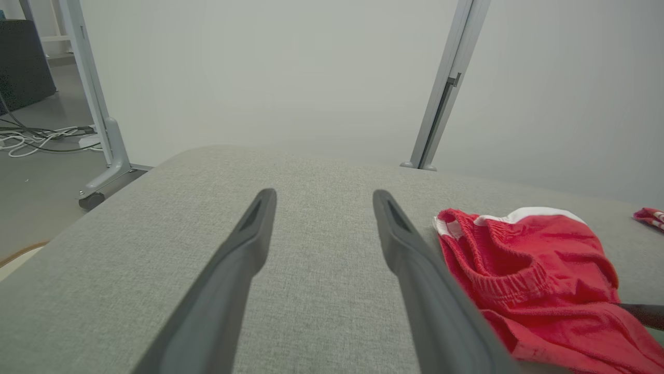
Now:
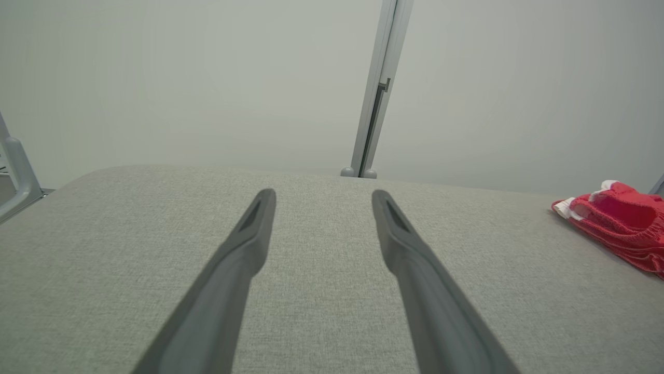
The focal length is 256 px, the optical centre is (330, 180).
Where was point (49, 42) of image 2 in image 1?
[148, 35]
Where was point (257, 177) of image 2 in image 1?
[333, 162]
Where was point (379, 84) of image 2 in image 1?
[449, 78]
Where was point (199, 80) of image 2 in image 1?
[275, 72]
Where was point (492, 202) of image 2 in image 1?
[571, 203]
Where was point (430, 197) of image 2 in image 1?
[505, 193]
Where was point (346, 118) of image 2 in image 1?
[410, 111]
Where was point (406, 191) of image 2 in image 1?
[479, 186]
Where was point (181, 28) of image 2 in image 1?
[263, 23]
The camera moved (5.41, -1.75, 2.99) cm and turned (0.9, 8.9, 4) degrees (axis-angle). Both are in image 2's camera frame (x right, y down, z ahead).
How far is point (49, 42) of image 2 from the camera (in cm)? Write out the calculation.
Same point in image 1: (148, 35)
Lens distortion: too large to triangulate
Estimated depth ≈ 59.4 cm
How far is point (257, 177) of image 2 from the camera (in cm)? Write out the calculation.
Same point in image 1: (333, 162)
Lens distortion: small
Corrected for the turn = (333, 162) rotated by (-0.9, -8.9, -4) degrees = (292, 167)
Disparity in x = 292 - 257 = 35 px
Pixels from centre = 292 - 330 = -38 px
Depth = (focal length × move right - pixels from centre × move ahead) / disparity = (256 × 5.41 - (-38) × 2.99) / 35 = (1384.96 - (-113.62)) / 35 = 1498.58 / 35 = 42.8 cm
